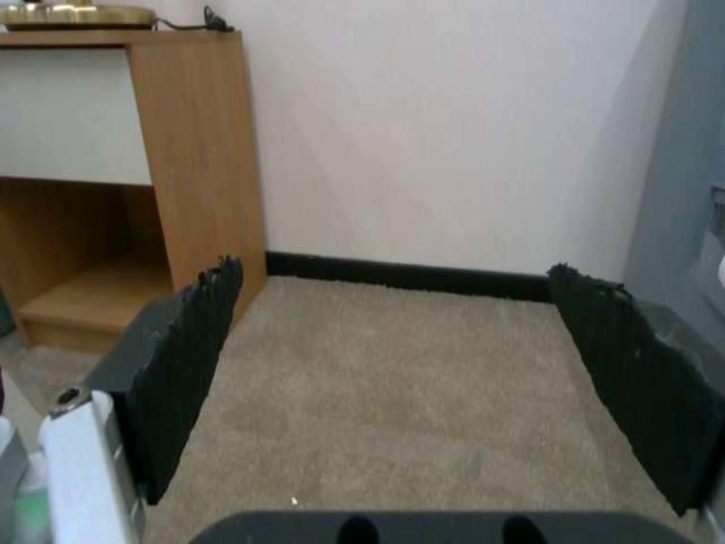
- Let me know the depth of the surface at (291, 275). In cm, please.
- 95.3 cm
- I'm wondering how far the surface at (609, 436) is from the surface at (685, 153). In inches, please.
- 14.6 in
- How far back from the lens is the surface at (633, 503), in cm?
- 48.9 cm
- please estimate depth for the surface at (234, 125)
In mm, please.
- 768 mm
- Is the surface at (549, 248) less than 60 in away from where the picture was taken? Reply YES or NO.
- YES
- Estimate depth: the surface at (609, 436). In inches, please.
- 22.4 in
